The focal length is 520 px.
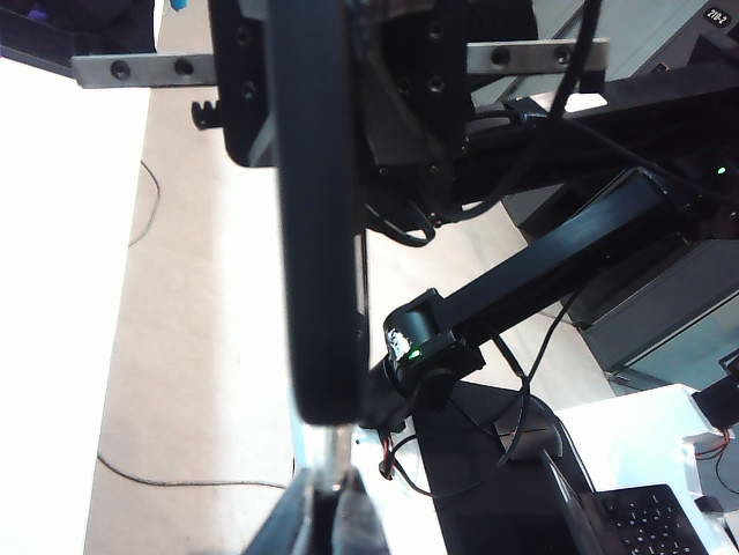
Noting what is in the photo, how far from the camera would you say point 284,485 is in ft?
4.260

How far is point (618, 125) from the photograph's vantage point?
321 millimetres

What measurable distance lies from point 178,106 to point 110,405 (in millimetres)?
1434

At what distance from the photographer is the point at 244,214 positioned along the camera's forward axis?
194.5cm

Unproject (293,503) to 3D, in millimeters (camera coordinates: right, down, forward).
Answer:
(-14, 36, 85)

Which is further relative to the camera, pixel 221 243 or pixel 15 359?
pixel 221 243

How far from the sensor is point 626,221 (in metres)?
0.390

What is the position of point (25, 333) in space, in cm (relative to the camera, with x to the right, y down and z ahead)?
(-25.1, 3.9, 37.4)

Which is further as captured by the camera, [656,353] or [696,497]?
[656,353]

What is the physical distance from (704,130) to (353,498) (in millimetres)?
365

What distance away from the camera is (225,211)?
189.9 cm

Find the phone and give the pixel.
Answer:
(314, 266)

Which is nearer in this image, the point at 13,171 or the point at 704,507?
the point at 13,171

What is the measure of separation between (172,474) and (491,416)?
0.809 metres

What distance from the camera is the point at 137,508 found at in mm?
1062

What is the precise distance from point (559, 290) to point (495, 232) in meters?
3.265

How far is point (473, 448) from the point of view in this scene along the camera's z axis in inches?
23.31

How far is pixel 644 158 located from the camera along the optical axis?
34.3 centimetres
